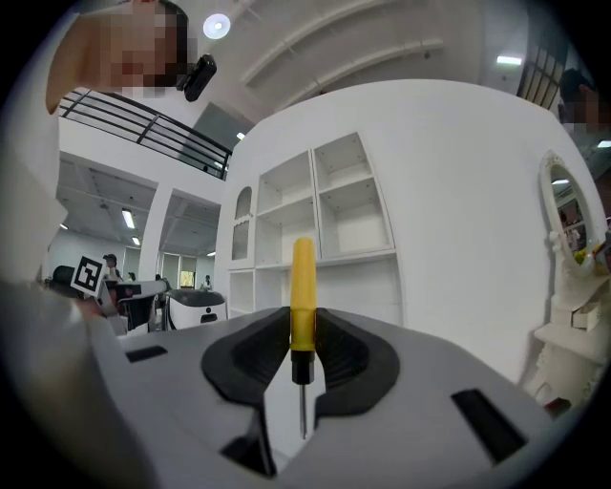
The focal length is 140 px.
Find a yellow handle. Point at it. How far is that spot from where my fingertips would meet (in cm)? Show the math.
Where the fingertips would meet: at (296, 306), depth ≈ 10.7 cm
Yellow handle: at (304, 264), depth ≈ 12.3 cm
Ahead = object depth − fingertip depth = 12.3 − 10.7 = 1.6 cm
Right of the fingertips ≈ 0.6 cm
Down from the fingertips ≈ -3.2 cm
Distance = √(ahead² + right² + down²) = √(1.6² + 0.6² + (-3.2)²) = 3.6 cm
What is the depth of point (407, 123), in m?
0.663
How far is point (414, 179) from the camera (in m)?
0.617
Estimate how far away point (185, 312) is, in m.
0.910
